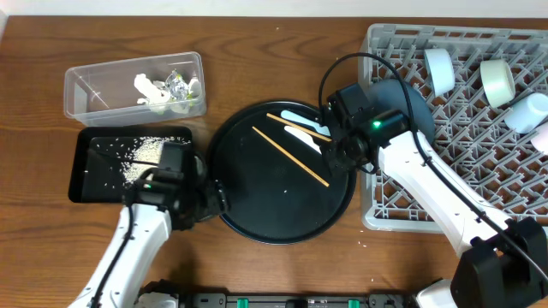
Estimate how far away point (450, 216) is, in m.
0.46
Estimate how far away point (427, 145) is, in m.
0.53
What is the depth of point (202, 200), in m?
0.72
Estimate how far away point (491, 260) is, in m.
0.41
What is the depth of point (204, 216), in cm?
73.4
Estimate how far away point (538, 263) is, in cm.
43.0
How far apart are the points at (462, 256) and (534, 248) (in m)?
0.08
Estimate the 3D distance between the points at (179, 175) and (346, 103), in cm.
29.2
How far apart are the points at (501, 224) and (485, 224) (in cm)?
1.6
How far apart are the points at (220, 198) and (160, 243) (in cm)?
21.5
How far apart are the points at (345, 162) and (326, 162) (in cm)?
3.5
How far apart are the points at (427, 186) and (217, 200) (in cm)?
38.9
